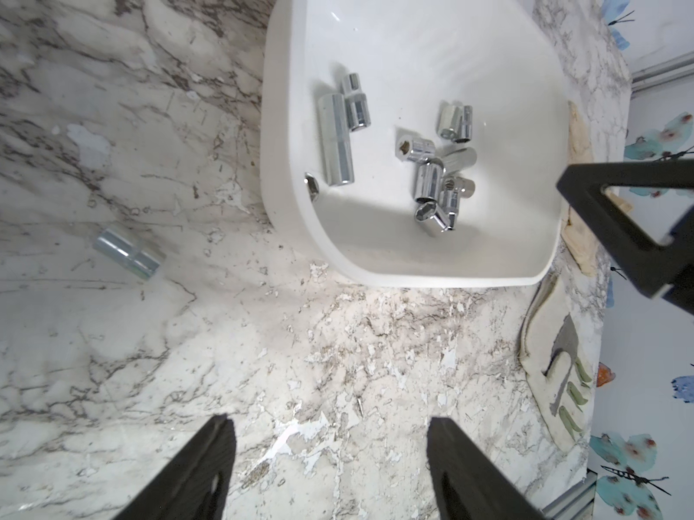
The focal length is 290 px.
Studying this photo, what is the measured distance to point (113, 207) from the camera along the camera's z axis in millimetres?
123

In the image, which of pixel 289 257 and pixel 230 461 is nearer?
pixel 230 461

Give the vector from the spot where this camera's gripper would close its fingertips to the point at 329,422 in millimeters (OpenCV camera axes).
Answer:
(-7, 54, 107)

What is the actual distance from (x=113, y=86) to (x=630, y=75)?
2.715ft

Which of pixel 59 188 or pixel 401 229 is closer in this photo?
pixel 59 188

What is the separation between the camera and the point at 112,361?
0.125 metres

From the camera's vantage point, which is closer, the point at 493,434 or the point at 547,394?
the point at 493,434

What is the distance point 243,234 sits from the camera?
159 mm

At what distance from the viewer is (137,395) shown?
132 millimetres

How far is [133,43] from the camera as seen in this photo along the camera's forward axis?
0.411 ft

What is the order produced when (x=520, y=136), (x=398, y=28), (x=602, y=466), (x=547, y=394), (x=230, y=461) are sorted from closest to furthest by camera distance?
1. (x=230, y=461)
2. (x=398, y=28)
3. (x=520, y=136)
4. (x=547, y=394)
5. (x=602, y=466)

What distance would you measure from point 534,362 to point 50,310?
0.454 metres

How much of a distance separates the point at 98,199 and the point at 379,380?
0.205m

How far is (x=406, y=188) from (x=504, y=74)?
0.110 m

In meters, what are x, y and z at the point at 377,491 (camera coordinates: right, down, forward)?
(0.023, 0.174, 0.232)

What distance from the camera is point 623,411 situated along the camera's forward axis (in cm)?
58.4

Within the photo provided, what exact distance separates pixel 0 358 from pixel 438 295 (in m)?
0.271

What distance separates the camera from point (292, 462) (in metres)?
0.184

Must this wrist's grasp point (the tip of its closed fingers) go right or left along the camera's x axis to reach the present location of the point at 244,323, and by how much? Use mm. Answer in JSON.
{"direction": "left", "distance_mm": 52}

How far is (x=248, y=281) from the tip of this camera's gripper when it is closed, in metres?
0.093

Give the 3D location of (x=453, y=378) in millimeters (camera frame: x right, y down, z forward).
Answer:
(102, 109, 289)

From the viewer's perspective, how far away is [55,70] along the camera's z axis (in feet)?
0.362

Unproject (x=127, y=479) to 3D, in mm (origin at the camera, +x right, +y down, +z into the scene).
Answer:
(-105, 98, 130)

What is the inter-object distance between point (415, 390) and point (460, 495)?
19.1cm

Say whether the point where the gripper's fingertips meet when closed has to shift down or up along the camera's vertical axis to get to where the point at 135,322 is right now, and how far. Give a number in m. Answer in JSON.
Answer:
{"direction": "up", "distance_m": 0.025}

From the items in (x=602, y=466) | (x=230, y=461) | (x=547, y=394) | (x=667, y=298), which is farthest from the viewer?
(x=602, y=466)

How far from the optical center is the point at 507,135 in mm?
269
